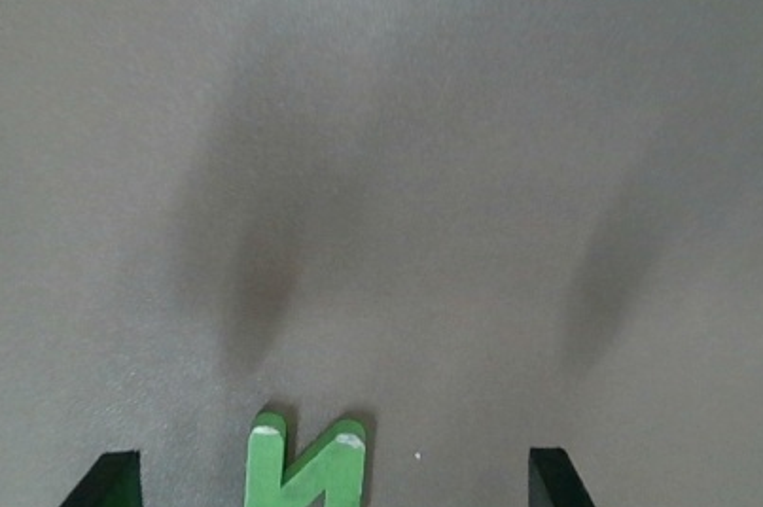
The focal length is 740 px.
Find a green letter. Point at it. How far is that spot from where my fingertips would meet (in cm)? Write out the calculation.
Where the fingertips would meet: at (334, 468), depth ≈ 16.4 cm
Green letter: at (330, 472), depth ≈ 18.9 cm
Forward = object depth − fingertip depth = 18.9 − 16.4 = 2.5 cm
Right of the fingertips ≈ -0.3 cm
Down from the fingertips ≈ 1.0 cm
Distance = √(forward² + right² + down²) = √(2.5² + (-0.3)² + 1.0²) = 2.7 cm
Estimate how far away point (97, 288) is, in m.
0.19
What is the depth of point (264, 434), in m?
0.18
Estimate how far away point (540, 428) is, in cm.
19.1
